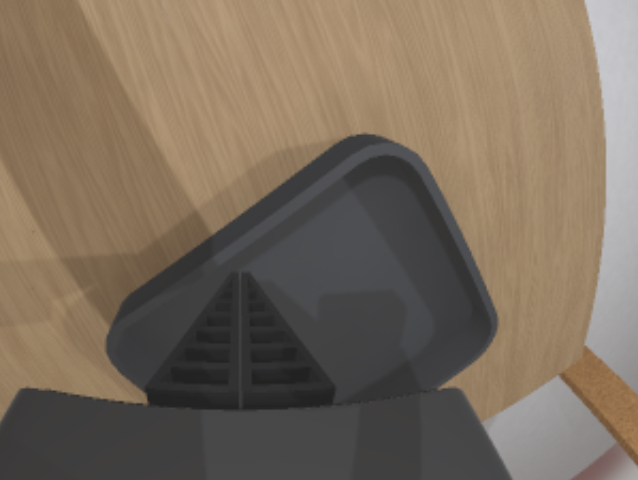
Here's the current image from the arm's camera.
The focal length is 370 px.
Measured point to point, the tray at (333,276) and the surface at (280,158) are three inches apart.
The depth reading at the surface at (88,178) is seven inches.
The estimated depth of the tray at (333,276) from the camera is nine inches.
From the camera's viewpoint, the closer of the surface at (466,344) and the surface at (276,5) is the surface at (276,5).
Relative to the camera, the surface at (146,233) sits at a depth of eight inches.
